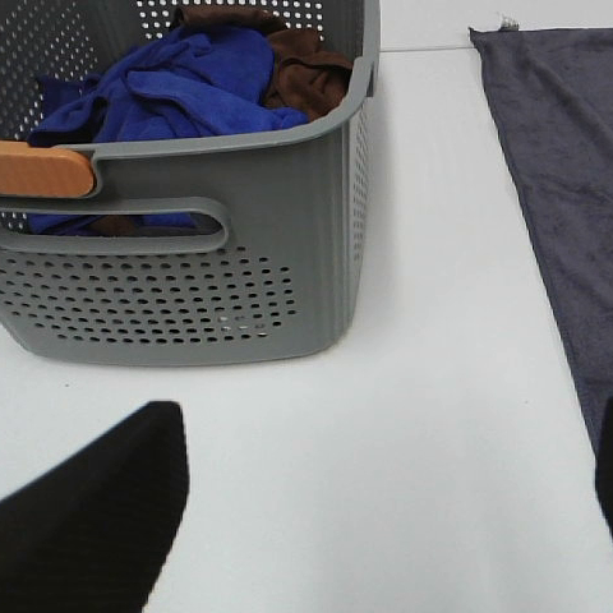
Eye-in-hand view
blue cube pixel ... not in this picture
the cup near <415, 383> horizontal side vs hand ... no cup in view
gripper centering move for the orange-brown grip near <36, 170> ... 0.152 metres to the left; 0.018 metres up
crumpled blue cloth position in the image ... <179, 84>
